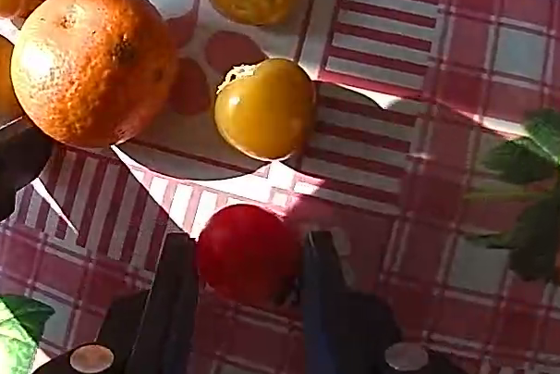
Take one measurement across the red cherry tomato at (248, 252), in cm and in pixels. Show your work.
True span ≈ 2.1 cm
Edges: (235, 301), (261, 207)
Apparent span = sqrt((261 - 235)^2 + (301 - 207)^2) = 98 px
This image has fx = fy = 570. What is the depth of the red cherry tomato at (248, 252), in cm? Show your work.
Distance = focal length * true span / apparent span = 570 * 2.1 / 98 = 12.2 cm
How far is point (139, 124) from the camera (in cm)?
12.7
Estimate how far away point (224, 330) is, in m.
0.130
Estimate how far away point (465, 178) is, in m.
0.126
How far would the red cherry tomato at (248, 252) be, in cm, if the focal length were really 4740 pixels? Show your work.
Distance = focal length * true span / apparent span = 4740 * 2.1 / 98 = 101.6 cm
